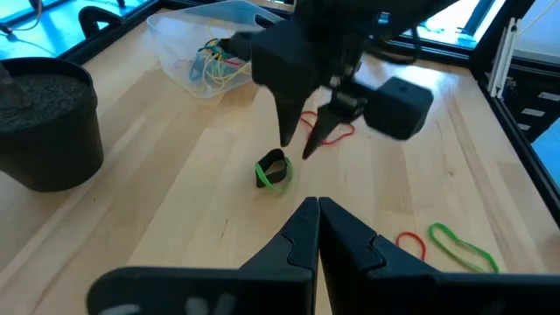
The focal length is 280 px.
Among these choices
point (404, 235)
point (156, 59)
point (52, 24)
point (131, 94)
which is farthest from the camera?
point (52, 24)

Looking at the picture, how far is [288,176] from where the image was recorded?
1.143ft

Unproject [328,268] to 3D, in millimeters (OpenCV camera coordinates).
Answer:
(14, 32, 85)

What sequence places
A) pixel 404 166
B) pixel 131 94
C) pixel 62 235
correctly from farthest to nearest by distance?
pixel 131 94 > pixel 404 166 > pixel 62 235

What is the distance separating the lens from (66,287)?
0.24 m

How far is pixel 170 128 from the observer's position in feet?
1.25

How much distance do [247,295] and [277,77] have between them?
175mm

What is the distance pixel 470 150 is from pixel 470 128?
2.43 inches

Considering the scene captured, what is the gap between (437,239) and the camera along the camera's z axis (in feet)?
1.02

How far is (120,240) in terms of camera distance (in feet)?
0.89

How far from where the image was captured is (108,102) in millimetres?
403

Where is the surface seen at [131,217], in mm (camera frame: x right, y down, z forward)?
(-154, 58, 287)

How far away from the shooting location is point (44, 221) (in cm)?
27.3

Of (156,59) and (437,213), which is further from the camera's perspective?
(156,59)

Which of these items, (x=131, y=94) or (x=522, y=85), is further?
(x=522, y=85)

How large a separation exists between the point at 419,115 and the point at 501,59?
20.32 inches

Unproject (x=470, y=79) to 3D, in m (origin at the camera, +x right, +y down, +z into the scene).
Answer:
(0.394, -0.171, 0.589)

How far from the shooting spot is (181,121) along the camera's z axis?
39.4cm

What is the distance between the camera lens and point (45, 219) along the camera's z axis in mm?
274

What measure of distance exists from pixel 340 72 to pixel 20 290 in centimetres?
31.4

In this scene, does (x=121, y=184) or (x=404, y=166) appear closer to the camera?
(x=121, y=184)

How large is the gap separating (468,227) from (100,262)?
15.40 inches

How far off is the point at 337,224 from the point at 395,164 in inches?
13.26
